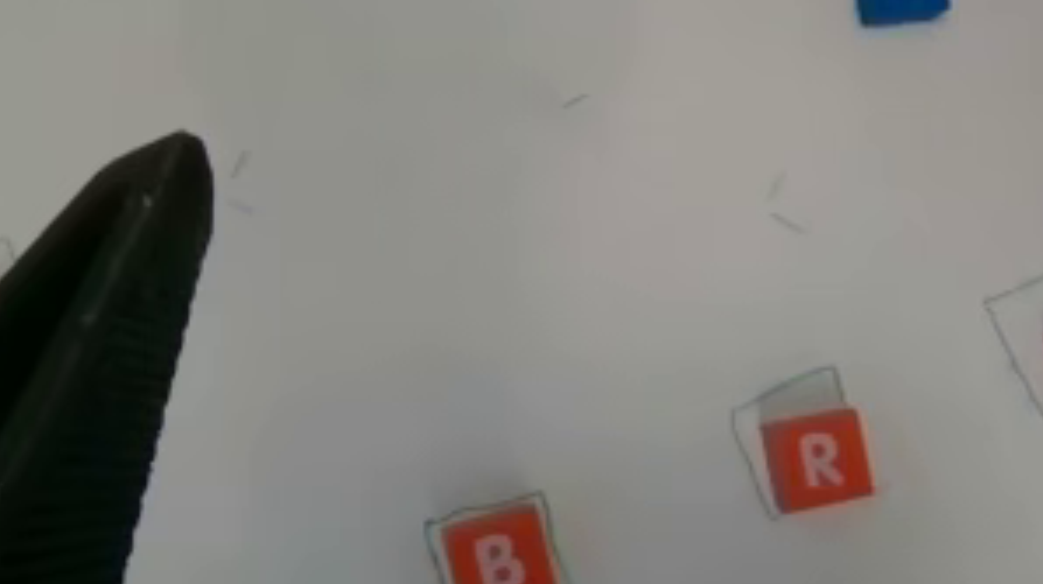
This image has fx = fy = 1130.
> If you sort the orange tile near (813,445) and the square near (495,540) by x ascending, which is at index 0, the square or the orange tile near (813,445)?
the square
> After a quarter turn clockwise of the image, which of the square or the orange tile near (813,445) lies closer to the right edge?
the orange tile
> In 'from the camera, the orange tile near (813,445) is on the ___ of the square', which option is correct, right or left?
right
